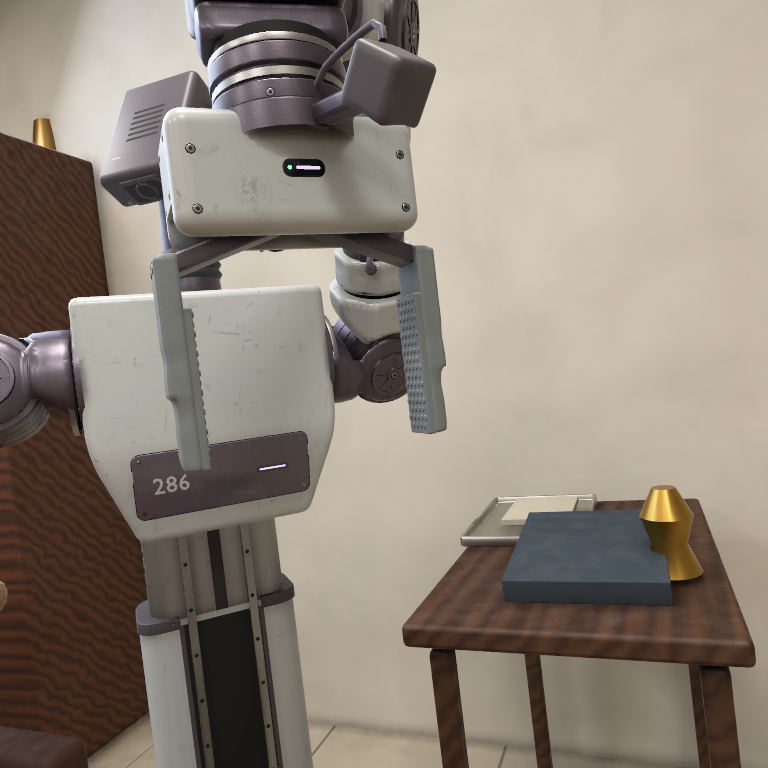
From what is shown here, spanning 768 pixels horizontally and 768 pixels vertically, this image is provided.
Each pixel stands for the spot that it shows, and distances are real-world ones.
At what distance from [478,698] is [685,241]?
1496mm

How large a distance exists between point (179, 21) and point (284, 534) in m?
1.86

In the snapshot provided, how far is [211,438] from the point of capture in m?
0.65

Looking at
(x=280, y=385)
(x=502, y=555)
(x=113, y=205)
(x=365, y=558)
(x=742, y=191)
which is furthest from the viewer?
(x=113, y=205)

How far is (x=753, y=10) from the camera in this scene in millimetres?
1587

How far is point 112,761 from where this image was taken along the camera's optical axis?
212.5 centimetres

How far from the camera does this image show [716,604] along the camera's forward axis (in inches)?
38.70

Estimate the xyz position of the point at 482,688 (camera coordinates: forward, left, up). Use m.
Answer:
(1.972, -0.310, -0.958)

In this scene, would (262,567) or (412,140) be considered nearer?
(262,567)

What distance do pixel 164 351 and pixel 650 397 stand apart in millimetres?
1692

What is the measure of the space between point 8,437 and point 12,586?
5.643 feet

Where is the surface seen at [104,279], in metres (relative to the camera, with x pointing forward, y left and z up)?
(2.427, 1.082, 0.405)

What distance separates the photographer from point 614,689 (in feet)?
5.98

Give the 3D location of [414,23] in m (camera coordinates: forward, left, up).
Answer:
(0.550, -0.027, 0.317)

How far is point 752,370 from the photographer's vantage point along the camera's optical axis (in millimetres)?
1639

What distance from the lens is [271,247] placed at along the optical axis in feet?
1.00

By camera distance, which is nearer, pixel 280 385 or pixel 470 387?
pixel 280 385

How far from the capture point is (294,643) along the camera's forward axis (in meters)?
0.88

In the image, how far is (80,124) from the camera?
244.0cm

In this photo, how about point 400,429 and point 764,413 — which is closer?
point 764,413

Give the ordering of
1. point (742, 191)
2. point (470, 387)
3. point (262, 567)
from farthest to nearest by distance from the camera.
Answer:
1. point (470, 387)
2. point (742, 191)
3. point (262, 567)

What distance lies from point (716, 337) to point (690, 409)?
0.20m

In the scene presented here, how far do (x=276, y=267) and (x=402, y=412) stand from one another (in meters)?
0.67
